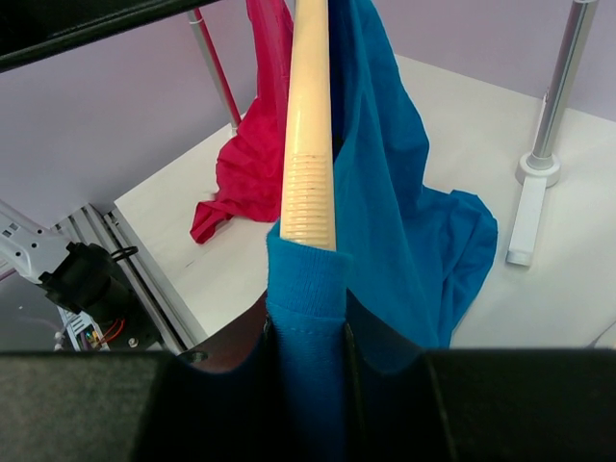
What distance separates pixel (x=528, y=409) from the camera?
3.0 centimetres

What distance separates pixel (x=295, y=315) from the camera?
9.5 centimetres

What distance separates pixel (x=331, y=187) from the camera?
10.9 centimetres

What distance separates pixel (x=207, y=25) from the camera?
75.0 centimetres

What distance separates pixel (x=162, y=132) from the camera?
80.8 centimetres

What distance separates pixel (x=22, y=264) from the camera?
45.4 centimetres

